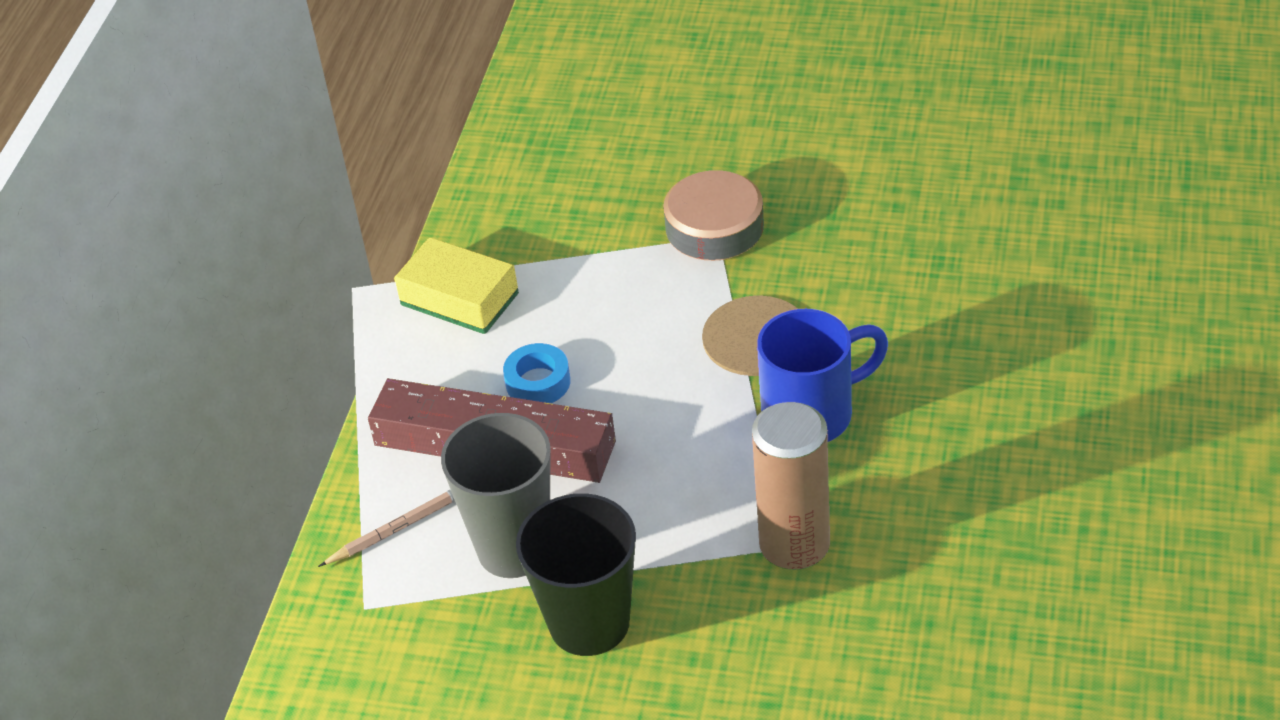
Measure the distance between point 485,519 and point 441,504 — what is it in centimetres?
11.6

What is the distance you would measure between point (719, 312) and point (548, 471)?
29.3cm

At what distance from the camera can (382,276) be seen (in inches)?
115.24

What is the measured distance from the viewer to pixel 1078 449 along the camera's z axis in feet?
5.421

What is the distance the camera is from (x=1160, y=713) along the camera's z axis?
1.481 meters

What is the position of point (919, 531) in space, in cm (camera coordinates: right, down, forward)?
(21.0, 12.9, 160.9)

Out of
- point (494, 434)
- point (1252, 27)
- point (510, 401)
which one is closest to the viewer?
point (494, 434)

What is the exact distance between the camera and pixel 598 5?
209.5 cm

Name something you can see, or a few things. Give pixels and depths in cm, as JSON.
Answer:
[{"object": "box", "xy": [446, 408], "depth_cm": 168.8}, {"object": "mug", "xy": [812, 352], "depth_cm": 169.8}]

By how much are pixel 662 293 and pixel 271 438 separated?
78.7 centimetres

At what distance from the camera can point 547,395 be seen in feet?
5.649

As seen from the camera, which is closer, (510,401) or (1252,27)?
(510,401)

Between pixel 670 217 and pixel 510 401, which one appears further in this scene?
pixel 670 217

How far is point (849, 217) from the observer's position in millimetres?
1855

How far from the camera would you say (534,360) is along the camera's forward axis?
1.751 metres

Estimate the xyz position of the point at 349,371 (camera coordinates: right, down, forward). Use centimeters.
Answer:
(-36.4, 1.4, 268.4)

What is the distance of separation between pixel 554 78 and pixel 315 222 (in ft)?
1.931

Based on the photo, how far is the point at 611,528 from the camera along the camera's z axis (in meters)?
1.540
